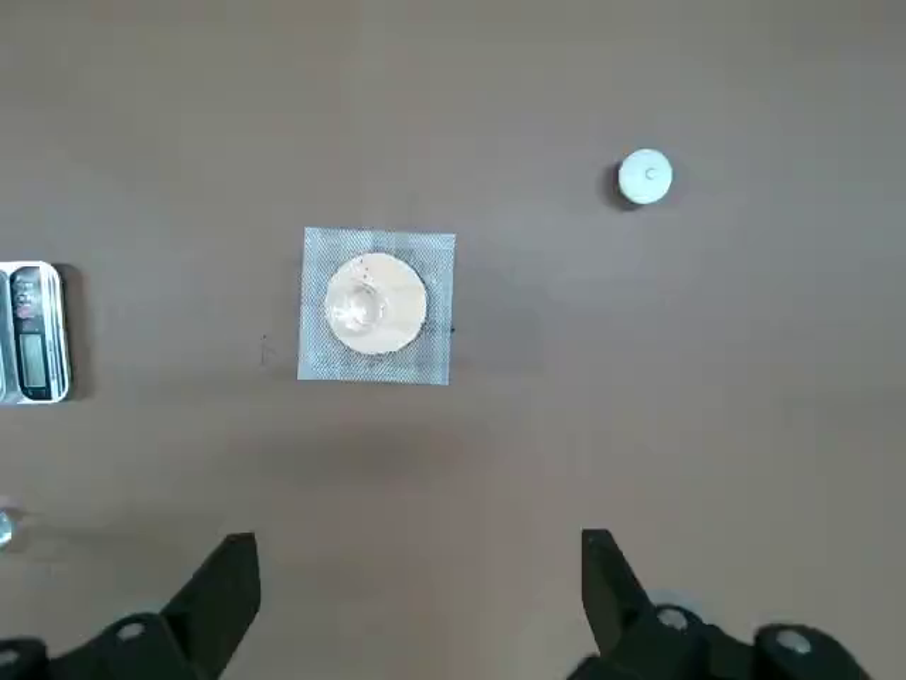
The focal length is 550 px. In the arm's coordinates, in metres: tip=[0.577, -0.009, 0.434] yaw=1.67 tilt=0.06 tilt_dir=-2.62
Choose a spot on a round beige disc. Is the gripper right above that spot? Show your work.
Round beige disc: pixel (375, 303)
Going straight down, the gripper lands at: (457, 367)
Gap right in the picture ≈ -0.063 m
Gap up in the picture ≈ 0.067 m
Picture right, in the arm's axes = (cos(yaw), sin(yaw)) = (cos(1.67), sin(1.67)) = (-0.099, 0.995)
Picture up, in the arm's axes = (-sin(yaw), cos(yaw)) = (-0.995, -0.099)
Move = gap right * picture right + gap up * picture up = -0.063 * (-0.099, 0.995) + 0.067 * (-0.995, -0.099) = (-0.060, -0.069) m
New position = tip + move = (0.577, -0.009) + (-0.060, -0.069) = (0.517, -0.078) m
Length of the move = sqrt((-0.060)^2 + (-0.069)^2) = 0.091 m
Lined up (within 0.02 m)? 0.091 >= 0.02, so no
